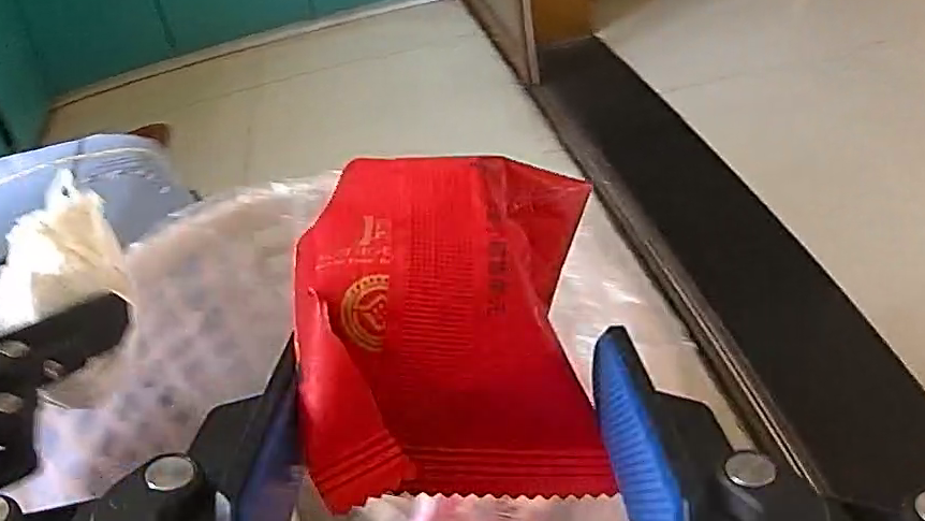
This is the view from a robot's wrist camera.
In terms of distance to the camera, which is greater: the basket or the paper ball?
the basket
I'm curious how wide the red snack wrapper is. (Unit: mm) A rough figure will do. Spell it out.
forty-four millimetres
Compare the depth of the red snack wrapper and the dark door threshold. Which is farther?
the dark door threshold
